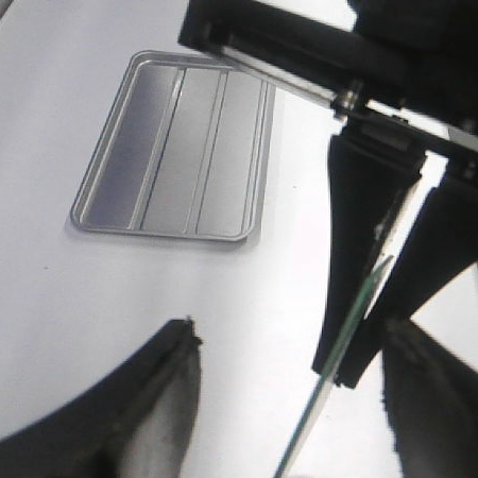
Question: What's the minimum gripper opening that fits around the silver tray in cm?
Answer: 14.9 cm.

Question: Along the viewing direction, how far away is the silver tray in cm?
Answer: 45.9 cm.

